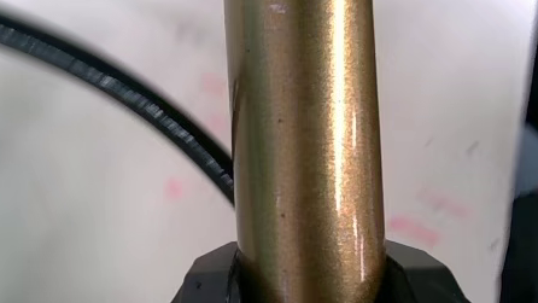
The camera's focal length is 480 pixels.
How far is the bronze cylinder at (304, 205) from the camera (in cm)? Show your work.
Real size ≈ 2.5 cm
Endpoints: (236, 209), (381, 202)
Size in pixels = √((381 − 236)² + (209 − 202)²) = 145 px
Distance = focal length × real size / size in pixels = 480 × 2.5 / 145 = 8.3 cm
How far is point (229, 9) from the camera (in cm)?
8.4
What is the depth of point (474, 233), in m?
0.194
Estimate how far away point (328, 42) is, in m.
0.077
